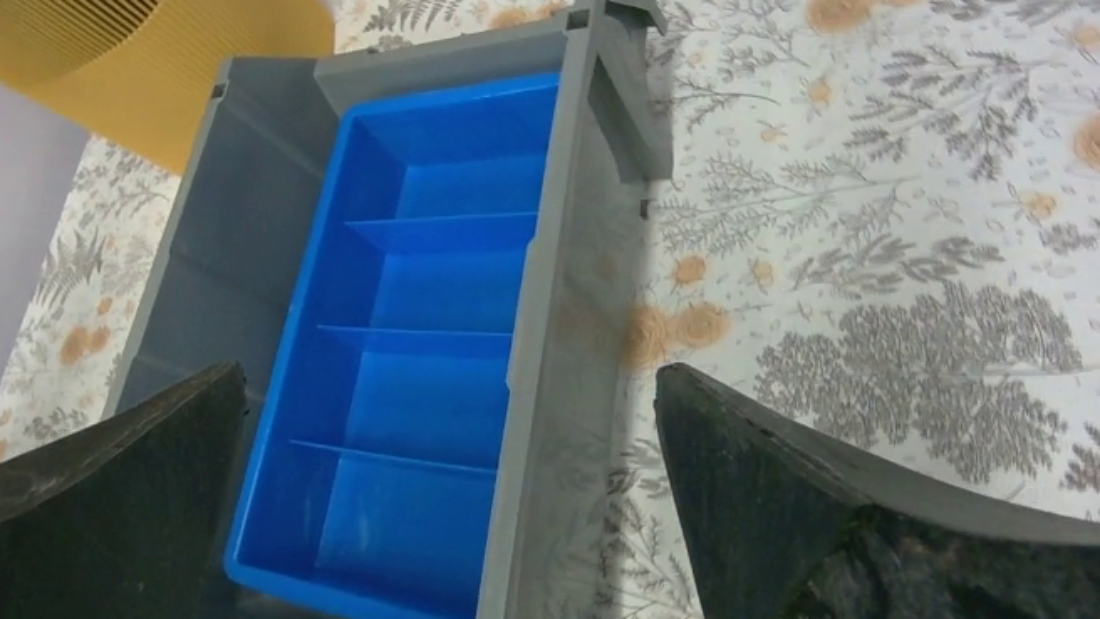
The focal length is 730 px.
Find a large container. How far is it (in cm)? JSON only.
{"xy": [527, 343], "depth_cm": 32.7}
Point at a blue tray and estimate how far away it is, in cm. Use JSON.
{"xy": [369, 480], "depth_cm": 53.0}
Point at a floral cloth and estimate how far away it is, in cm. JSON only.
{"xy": [902, 279], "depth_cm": 41.3}
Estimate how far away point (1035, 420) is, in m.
0.361
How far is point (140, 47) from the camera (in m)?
0.562
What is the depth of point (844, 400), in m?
0.406
